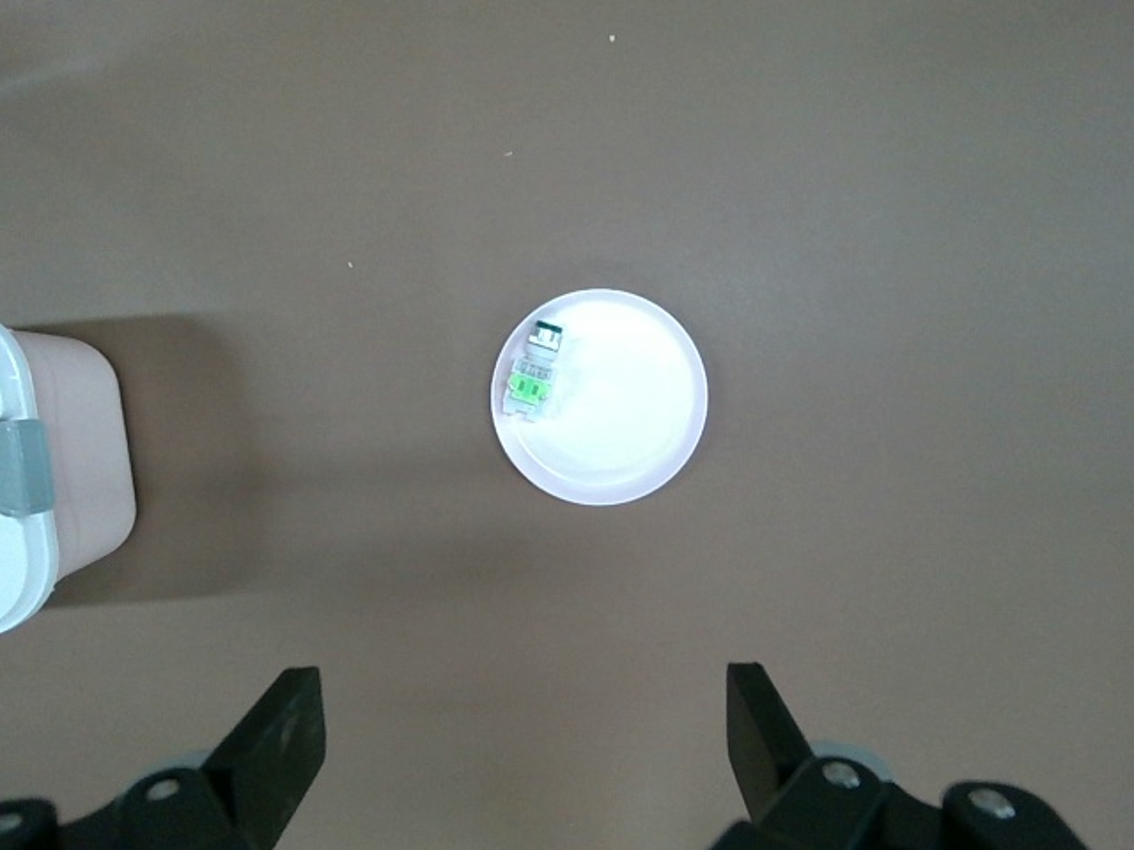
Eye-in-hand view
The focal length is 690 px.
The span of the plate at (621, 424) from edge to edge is 18.3 cm.
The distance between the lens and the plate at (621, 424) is 60.1 cm.
